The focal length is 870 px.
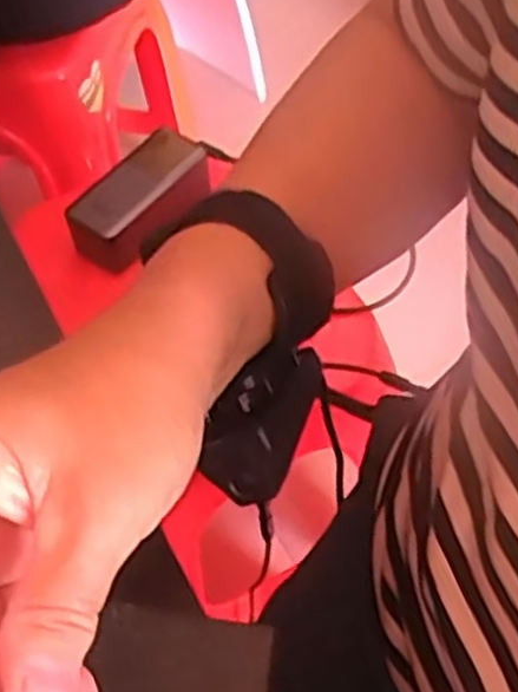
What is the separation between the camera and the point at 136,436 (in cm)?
21.8

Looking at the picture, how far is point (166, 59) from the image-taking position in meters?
1.19

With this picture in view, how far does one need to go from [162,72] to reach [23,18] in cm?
32.5

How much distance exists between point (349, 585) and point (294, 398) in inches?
8.71

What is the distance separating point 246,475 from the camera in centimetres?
31.3

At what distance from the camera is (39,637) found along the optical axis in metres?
0.20

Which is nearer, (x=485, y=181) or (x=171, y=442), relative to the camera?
(x=171, y=442)

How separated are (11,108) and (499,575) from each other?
2.435ft

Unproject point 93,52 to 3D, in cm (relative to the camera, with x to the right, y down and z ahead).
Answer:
(-17.8, -31.3, 96.5)

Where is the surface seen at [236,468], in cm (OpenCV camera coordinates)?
(-0.8, 4.4, 31.1)

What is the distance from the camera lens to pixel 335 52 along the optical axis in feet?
1.18

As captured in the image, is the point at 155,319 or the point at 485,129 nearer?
the point at 155,319

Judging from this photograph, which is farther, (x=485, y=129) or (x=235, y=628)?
(x=485, y=129)

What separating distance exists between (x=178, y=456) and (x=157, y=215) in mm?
537

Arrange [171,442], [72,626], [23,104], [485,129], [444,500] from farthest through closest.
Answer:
[23,104] → [444,500] → [485,129] → [171,442] → [72,626]

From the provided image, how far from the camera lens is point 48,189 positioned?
1068 mm

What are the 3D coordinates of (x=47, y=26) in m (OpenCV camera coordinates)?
(-0.219, -0.328, 0.929)

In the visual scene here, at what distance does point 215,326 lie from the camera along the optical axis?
0.25 m

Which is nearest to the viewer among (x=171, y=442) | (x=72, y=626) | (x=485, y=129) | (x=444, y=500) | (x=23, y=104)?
(x=72, y=626)

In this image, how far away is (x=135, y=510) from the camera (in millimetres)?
216

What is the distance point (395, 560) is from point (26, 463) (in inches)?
9.65

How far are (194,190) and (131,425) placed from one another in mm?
570

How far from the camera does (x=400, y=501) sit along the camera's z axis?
42.5 cm
